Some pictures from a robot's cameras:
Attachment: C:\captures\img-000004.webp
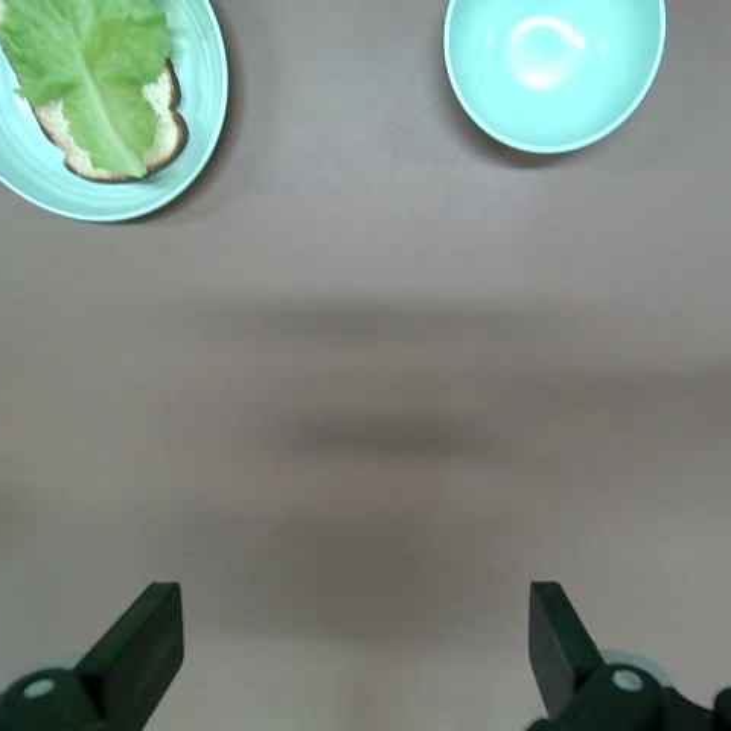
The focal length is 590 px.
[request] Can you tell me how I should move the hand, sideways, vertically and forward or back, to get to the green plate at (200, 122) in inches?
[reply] left 5.1, then up 8.6, then forward 11.0
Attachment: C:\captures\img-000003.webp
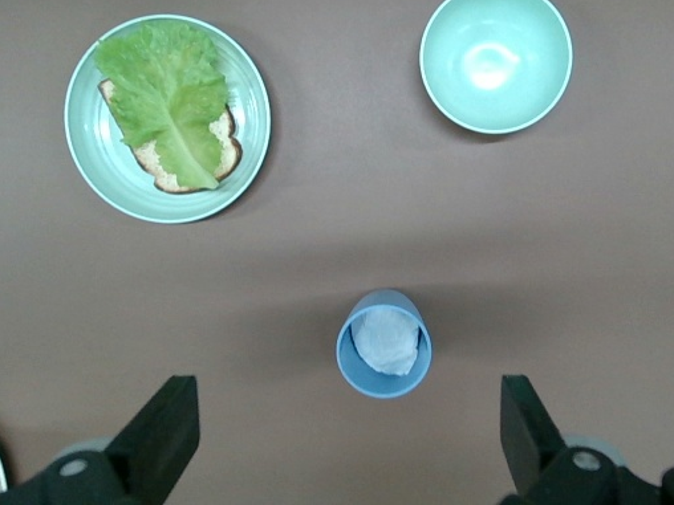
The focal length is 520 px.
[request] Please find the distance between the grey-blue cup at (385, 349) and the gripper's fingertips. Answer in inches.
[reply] 12.5
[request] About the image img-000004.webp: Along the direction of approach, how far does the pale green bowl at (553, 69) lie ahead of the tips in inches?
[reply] 10.4
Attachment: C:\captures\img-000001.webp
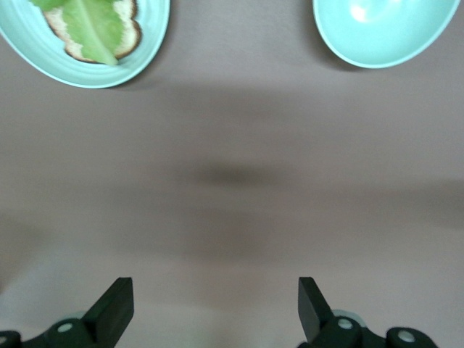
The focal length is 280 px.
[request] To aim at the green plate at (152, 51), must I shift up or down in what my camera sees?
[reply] up
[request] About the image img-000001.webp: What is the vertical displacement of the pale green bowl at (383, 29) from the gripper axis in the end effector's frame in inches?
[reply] up 8.3
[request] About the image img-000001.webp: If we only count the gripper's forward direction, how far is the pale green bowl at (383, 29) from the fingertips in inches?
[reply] 6.4
